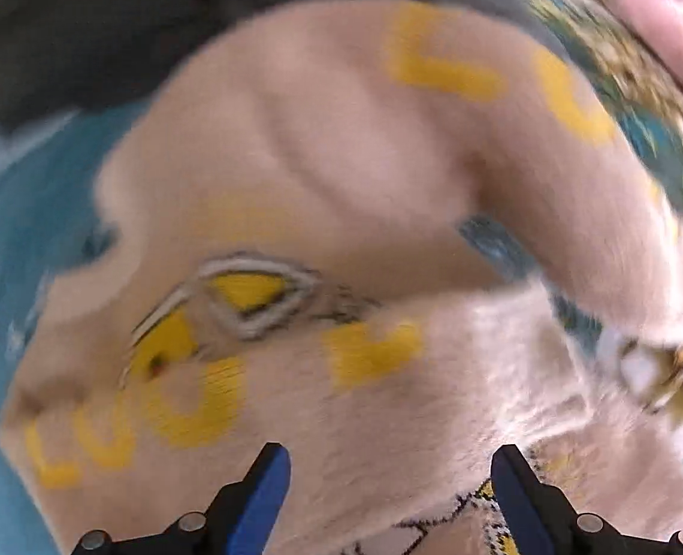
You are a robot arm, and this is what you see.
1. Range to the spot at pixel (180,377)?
That's 19.1 cm.
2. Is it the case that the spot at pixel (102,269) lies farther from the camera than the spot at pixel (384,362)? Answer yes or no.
yes
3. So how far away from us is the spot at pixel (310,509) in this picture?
It's about 16.1 cm away.
